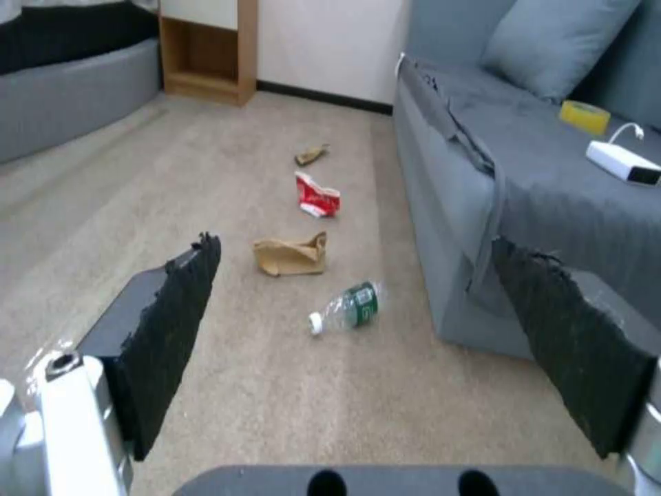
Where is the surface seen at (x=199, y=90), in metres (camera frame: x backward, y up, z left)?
(-1.724, 0.615, 0.687)

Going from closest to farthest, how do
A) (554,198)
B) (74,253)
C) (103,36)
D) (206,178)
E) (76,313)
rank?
(554,198), (76,313), (74,253), (206,178), (103,36)

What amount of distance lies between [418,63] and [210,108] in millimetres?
997

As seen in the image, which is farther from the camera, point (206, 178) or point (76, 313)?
point (206, 178)

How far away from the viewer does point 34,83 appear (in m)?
1.04

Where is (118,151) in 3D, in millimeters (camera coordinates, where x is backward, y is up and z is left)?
(-1180, 262, 756)

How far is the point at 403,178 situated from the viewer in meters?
1.37

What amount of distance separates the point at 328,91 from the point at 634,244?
1.69 m

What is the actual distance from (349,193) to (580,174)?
2.321 ft

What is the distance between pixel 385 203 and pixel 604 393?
113.3 centimetres

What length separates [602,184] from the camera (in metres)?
0.62

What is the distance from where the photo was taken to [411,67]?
133.0cm

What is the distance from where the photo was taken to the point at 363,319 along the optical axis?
28.98 inches

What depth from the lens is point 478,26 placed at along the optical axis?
5.449 ft

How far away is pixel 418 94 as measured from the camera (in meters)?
1.13

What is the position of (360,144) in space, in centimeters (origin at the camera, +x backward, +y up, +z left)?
(-159.4, 37.5, -13.0)

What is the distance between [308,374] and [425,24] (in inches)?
61.30

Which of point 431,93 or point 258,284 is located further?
point 431,93

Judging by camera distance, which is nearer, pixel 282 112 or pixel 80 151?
pixel 80 151

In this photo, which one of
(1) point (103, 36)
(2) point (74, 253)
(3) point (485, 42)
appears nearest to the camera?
(2) point (74, 253)

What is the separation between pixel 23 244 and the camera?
30.52 inches

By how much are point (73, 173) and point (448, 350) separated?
3.756 ft

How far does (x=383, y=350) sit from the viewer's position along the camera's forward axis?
2.341 ft
